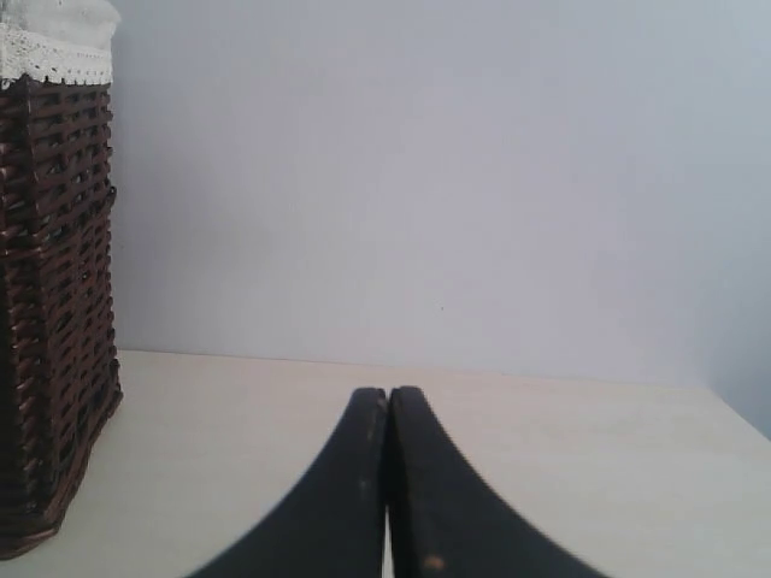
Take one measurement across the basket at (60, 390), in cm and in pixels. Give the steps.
True span ~ 30.0 cm
Edge pixels: (60, 84), (60, 523)
Span in pixels = 523 - 84 = 439 px
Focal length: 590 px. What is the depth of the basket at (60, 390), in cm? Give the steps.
Distance from the camera = focal length * true span / span in pixels = 590 * 30.0 / 439 = 40.3 cm
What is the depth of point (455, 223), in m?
0.627
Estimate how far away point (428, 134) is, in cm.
59.6
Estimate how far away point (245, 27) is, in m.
0.563
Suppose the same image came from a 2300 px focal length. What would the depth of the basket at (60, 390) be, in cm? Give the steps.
Distance from the camera = focal length * true span / span in pixels = 2300 * 30.0 / 439 = 157.2 cm
